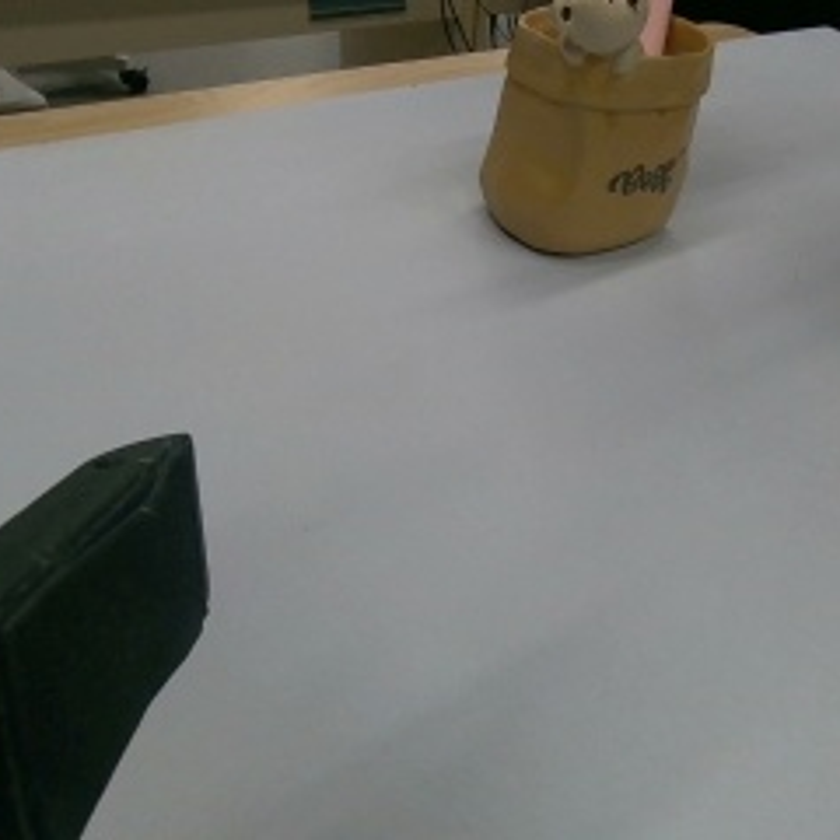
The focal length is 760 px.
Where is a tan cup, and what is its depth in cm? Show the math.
Location: (586, 152)
Edge pixels: (499, 107), (683, 152)
Apparent size = √((683 - 499)² + (152 - 107)²) = 189 px
True size ≈ 7.4 cm
Depth = focal length × true size / apparent size = 760 × 7.4 / 189 = 29.8 cm
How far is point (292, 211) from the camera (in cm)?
32.0
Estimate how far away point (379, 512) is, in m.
0.202
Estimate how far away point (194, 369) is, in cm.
24.0
